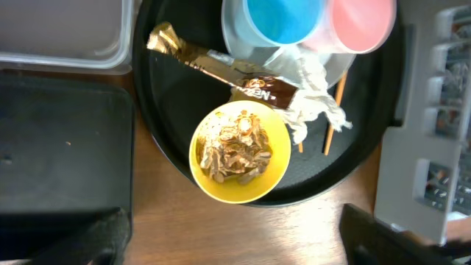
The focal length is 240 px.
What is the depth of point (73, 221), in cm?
28.6
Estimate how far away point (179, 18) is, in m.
0.273
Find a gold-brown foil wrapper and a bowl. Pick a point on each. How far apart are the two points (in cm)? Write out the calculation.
Gold-brown foil wrapper: pixel (257, 83), depth ≈ 25.1 cm
Bowl: pixel (231, 192), depth ≈ 29.2 cm
Gap across the image ≈ 12.7 cm
Depth gap = 29.2 − 25.1 = 4.1 cm
Distance = √(gap across the image² + depth gap²) = √(12.7² + 4.1²) = 13.3 cm
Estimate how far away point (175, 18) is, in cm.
27.2
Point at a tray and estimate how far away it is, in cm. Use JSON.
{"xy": [180, 94], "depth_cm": 28.9}
